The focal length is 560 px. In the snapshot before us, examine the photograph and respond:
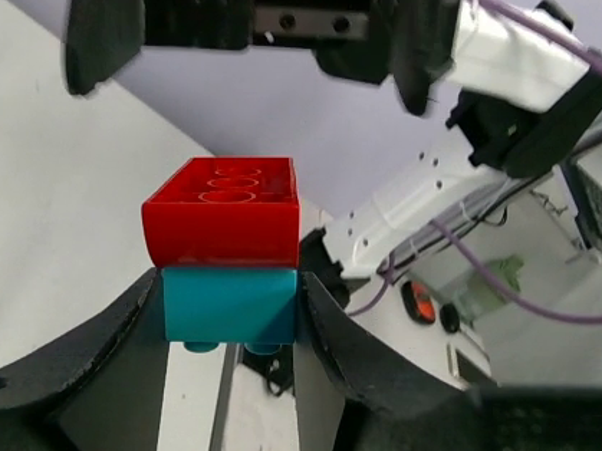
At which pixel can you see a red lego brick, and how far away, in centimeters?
(223, 214), 11.6 centimeters

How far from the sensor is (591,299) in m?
1.22

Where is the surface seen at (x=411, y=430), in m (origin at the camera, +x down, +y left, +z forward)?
(0.016, -0.009, 0.045)

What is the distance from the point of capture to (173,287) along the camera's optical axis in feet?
0.41

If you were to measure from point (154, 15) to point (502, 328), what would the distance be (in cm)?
122.6

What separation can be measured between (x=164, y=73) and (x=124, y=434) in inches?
30.96

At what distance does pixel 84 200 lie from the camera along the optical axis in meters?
0.61

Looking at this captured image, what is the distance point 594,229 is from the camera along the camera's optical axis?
744 millimetres

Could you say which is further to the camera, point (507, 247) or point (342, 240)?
point (507, 247)

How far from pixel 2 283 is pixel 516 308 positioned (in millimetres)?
1061

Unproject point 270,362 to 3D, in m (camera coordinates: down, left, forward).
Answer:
(0.160, 0.036, 0.658)

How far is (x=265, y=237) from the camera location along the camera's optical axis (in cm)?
12.0

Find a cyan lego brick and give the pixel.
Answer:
[227,303]

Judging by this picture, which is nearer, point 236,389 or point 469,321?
point 236,389

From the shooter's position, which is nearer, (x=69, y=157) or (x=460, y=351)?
(x=69, y=157)

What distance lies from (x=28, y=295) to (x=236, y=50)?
384mm

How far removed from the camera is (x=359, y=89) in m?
0.83

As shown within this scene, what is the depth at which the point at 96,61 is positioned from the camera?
15.1cm

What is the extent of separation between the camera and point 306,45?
0.22 metres
